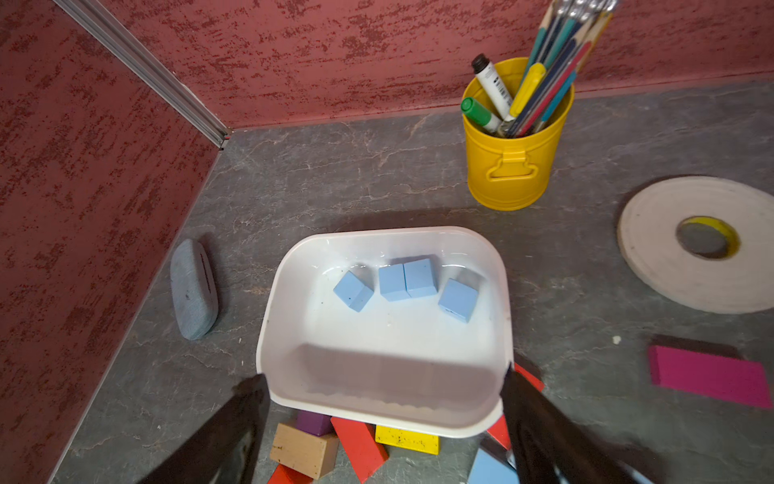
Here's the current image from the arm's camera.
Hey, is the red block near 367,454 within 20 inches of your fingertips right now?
Yes.
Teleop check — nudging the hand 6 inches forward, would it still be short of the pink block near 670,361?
No.
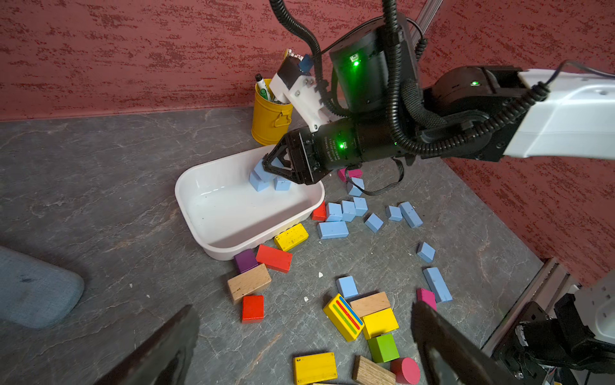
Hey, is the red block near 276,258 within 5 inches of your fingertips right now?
No.
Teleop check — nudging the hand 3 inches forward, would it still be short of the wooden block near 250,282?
Yes.
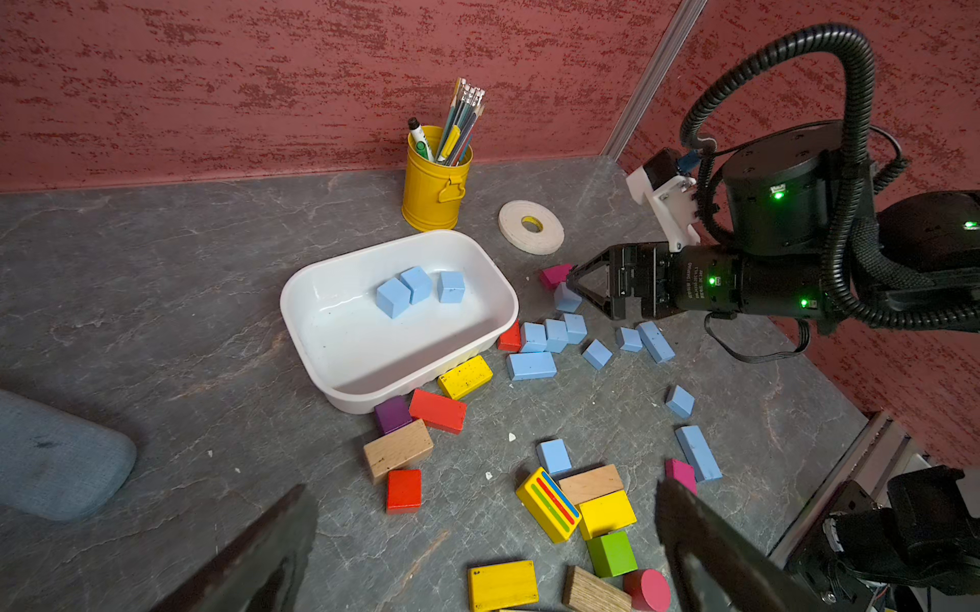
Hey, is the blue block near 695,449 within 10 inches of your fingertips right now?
No.
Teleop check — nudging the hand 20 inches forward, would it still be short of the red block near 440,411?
No.
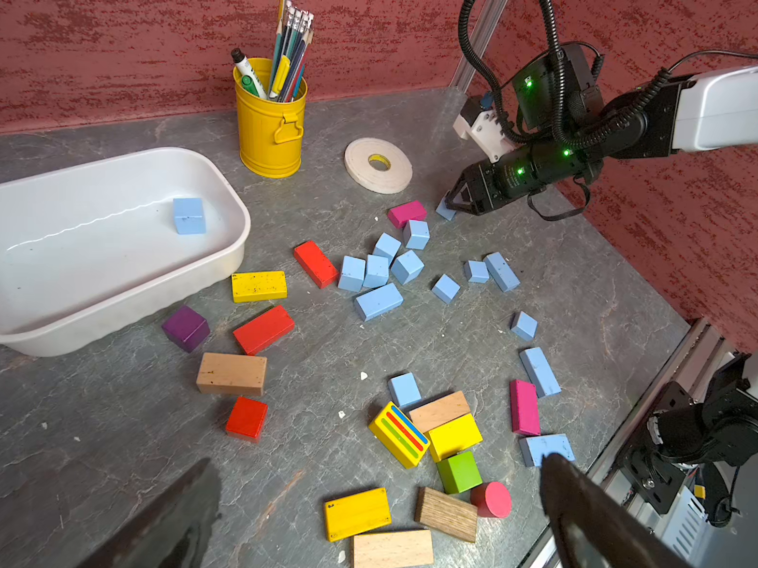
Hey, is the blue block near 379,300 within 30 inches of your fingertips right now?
Yes.
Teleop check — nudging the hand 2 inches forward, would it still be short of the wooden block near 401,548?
Yes.
